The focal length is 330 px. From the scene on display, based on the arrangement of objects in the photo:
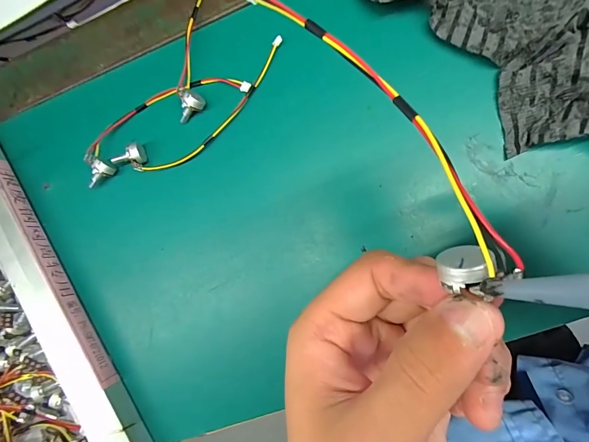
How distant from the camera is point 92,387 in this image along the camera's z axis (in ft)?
0.826

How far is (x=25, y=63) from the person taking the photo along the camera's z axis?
11.69 inches

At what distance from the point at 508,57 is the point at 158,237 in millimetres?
289

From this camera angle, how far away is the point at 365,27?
0.248 meters

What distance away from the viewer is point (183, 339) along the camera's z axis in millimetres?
265

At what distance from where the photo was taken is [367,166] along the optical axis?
24.3 cm

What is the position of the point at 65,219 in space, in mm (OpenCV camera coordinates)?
(-193, -1, 287)

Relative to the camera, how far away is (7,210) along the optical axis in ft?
0.887

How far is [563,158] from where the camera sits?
0.221 metres

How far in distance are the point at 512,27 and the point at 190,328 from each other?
12.56 inches

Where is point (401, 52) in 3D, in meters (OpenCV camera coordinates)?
(0.079, -0.125, 0.244)

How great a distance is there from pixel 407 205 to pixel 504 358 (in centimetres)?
14.8

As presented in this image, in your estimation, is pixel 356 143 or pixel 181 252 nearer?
pixel 356 143

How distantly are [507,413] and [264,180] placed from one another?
0.869 feet

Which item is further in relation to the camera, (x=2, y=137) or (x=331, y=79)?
(x=2, y=137)

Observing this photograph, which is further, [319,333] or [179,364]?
[179,364]

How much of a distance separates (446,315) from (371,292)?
0.110ft

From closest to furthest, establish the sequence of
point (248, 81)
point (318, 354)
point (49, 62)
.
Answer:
point (318, 354) → point (248, 81) → point (49, 62)

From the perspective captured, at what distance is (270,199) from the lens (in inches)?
10.02

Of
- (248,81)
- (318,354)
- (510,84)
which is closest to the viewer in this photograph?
(318,354)

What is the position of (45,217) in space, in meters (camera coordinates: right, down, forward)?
(-0.212, -0.003, 0.290)

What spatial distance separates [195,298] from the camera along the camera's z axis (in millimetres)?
262

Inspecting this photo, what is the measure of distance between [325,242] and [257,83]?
134mm
